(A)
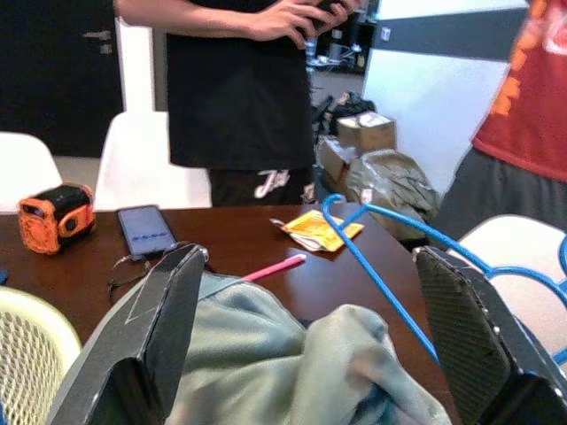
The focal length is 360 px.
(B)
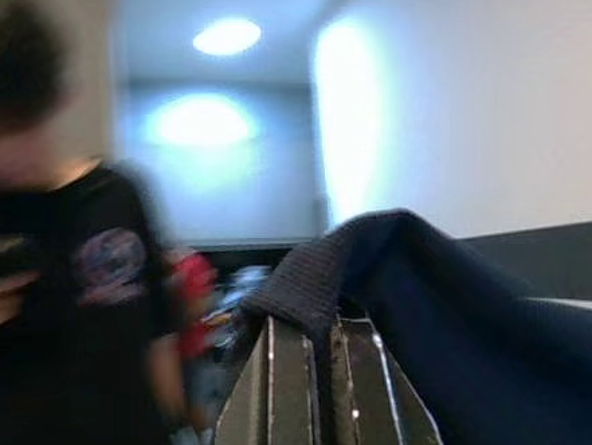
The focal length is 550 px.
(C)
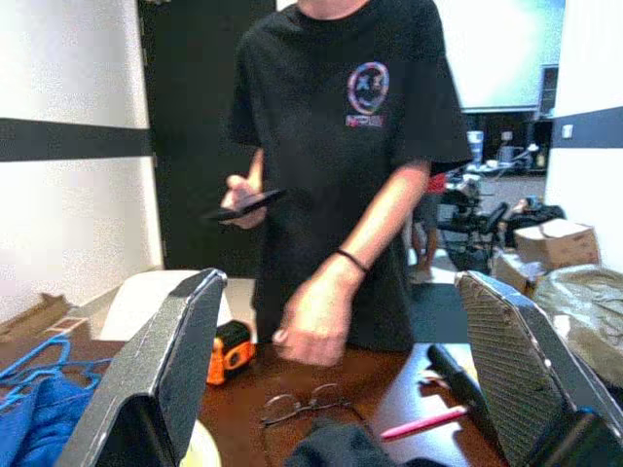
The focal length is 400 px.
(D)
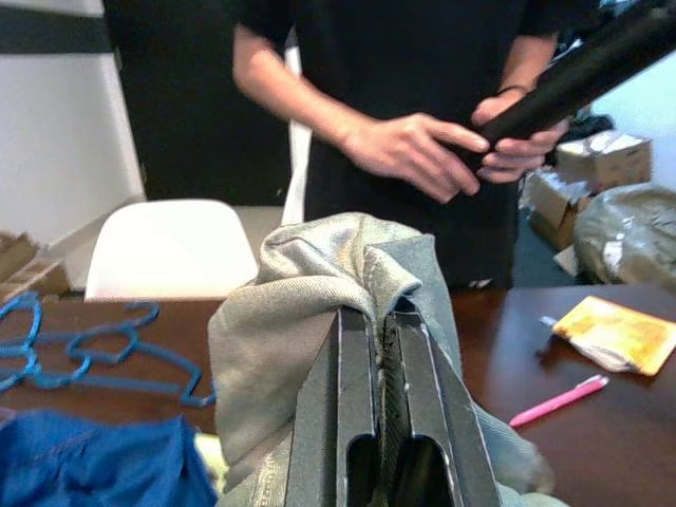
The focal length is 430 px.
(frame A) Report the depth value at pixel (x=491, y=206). Looks like 107.3 cm.
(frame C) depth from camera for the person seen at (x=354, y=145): The person seen at (x=354, y=145) sits about 70.8 cm away.
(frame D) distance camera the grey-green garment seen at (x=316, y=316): Roughly 11.6 cm from the viewpoint.
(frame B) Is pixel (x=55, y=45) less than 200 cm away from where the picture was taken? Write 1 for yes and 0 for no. 1
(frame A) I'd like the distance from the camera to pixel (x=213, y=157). That's 84.9 cm.
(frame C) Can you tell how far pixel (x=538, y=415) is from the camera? The depth is 7.5 cm.
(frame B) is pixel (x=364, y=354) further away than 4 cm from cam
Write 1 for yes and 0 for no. 1
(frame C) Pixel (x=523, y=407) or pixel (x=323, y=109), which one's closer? Pretty sure it's pixel (x=523, y=407).
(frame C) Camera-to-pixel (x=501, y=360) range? Close to 9.0 cm.
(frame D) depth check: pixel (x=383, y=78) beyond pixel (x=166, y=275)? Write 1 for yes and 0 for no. 0
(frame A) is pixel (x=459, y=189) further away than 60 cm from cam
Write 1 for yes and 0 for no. 1
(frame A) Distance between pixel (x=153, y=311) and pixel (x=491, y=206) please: ~118.2 cm
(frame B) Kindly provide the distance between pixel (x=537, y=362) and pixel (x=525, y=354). It's about 0.2 cm.
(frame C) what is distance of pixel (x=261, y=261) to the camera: 85.7 cm or so.
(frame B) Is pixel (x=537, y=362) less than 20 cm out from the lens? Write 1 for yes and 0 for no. 1
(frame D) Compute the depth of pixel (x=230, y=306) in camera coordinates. About 13.5 cm.
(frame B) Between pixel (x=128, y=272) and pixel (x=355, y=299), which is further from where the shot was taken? I think pixel (x=128, y=272).
